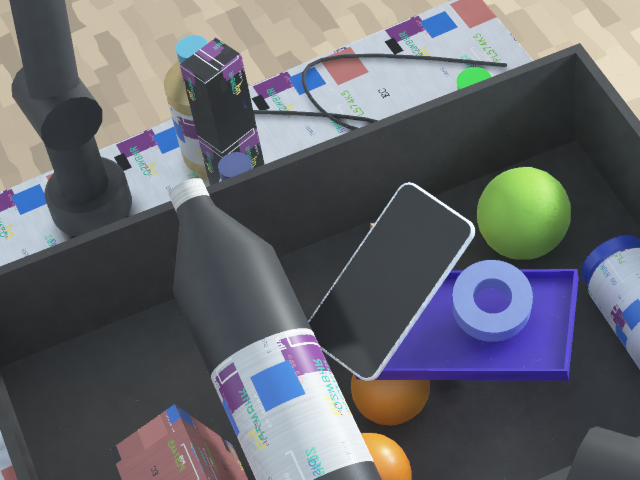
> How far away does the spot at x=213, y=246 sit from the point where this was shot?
Close to 1.34 meters.
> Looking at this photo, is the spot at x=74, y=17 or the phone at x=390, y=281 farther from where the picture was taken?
the spot at x=74, y=17
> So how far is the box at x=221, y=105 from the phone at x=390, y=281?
It comes to 0.24 meters.
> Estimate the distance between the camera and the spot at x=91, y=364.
About 1.53 meters.
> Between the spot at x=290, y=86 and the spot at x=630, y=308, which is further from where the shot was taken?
My answer is the spot at x=290, y=86.
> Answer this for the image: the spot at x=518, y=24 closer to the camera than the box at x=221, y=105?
Nope.
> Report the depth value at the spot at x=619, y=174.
Roughly 1.55 meters.
